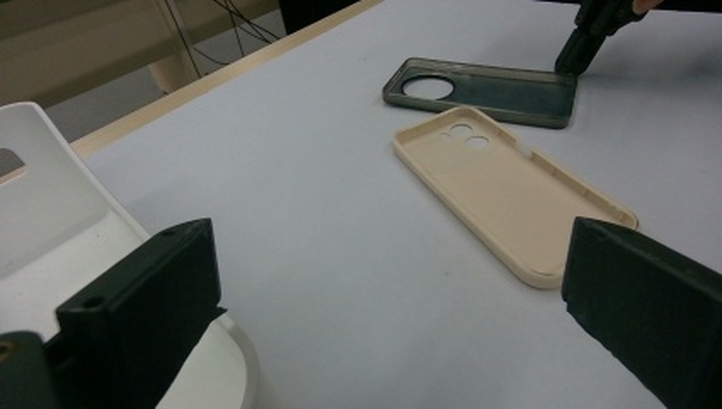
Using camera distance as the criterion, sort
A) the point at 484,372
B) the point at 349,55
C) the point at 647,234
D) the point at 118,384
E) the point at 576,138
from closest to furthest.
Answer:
1. the point at 118,384
2. the point at 484,372
3. the point at 647,234
4. the point at 576,138
5. the point at 349,55

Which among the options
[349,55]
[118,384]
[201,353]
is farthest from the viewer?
[349,55]

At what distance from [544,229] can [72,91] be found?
168.5cm

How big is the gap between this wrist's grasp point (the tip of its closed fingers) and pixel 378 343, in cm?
10.2

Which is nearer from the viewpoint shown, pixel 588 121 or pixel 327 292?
pixel 327 292

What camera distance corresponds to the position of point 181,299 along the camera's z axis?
0.07 m

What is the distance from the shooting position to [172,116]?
0.40 m

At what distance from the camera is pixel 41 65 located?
125.9cm

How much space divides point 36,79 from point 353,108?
4.825 feet

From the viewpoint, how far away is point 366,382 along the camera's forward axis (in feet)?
0.58

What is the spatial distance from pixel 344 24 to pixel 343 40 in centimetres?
6.0

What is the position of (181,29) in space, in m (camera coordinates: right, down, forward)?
(-0.734, -0.717, 1.502)

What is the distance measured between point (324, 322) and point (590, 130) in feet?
0.85

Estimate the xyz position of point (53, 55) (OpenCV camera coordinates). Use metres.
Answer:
(-1.063, -0.518, 1.269)

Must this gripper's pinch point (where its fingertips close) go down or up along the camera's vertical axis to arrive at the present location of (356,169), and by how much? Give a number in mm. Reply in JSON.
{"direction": "up", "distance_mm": 36}

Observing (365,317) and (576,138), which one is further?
(576,138)

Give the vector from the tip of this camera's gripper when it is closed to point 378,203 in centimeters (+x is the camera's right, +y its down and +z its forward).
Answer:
(0.3, -0.8, 15.3)

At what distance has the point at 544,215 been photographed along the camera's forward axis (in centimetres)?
23.9

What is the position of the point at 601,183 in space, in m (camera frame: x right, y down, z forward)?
(0.168, -0.015, 0.256)

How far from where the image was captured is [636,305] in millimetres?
71

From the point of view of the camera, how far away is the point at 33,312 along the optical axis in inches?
9.04

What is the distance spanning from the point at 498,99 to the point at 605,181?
121 mm

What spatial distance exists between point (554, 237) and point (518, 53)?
0.26 m

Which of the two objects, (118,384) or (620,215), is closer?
(118,384)

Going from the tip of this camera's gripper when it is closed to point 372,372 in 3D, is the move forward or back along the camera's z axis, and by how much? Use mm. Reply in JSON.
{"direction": "forward", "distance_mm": 68}

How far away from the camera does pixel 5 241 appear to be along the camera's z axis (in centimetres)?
24.2

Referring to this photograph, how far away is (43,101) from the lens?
1.31 meters
